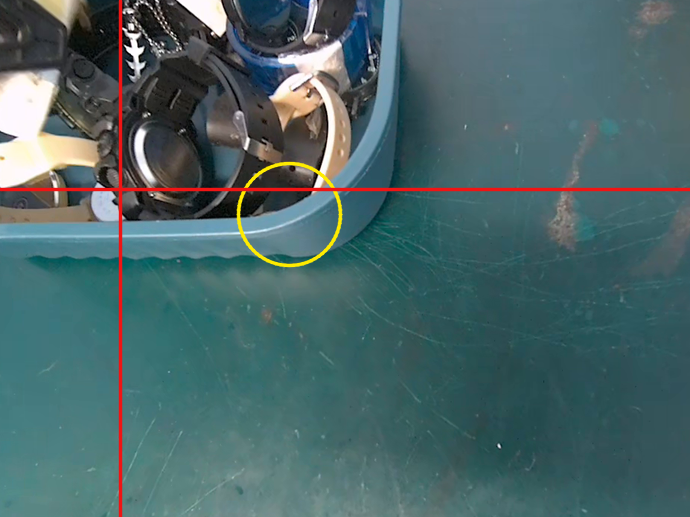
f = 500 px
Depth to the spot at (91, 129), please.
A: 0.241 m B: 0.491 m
A
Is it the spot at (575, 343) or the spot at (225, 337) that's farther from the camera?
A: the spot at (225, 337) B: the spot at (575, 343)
A
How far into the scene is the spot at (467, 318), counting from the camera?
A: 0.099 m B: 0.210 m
B
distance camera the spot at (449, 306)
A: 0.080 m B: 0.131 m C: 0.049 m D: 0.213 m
D
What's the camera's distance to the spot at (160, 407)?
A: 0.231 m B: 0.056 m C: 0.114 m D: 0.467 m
A
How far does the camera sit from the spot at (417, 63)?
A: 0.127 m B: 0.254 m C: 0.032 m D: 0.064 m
B
